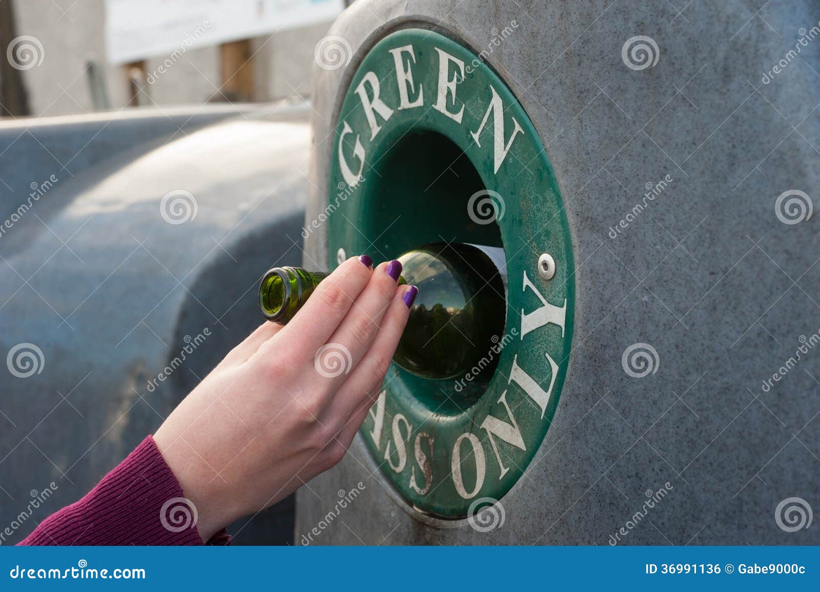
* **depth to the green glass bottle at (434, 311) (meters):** 0.922
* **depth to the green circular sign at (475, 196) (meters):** 1.023
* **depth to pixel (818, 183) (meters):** 0.726
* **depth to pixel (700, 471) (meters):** 0.768
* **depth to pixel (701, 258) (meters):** 0.761
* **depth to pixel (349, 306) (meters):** 0.798
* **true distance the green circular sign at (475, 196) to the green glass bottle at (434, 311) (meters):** 0.135
